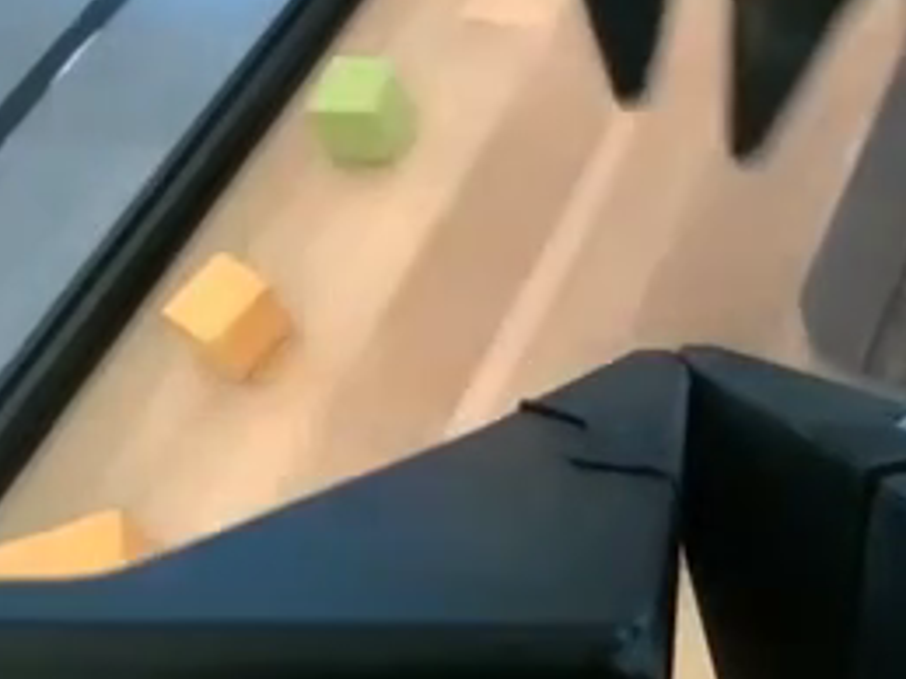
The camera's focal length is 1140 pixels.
Is the light green block located at column 358, row 106 too wide to grasp if the fingers open to 7.2 centimeters? (Y/N)
N.
Is the 3 centimeters finger gap wide enough to fit the small orange block located at column 225, row 309? (Y/N)
N.
Relative to the small orange block located at column 225, row 309, where is the light green block located at column 358, row 106 along the camera's left/right, up/down and forward/back axes? Report lengths in centimetres.
right 3.9, up 7.9 and forward 5.0
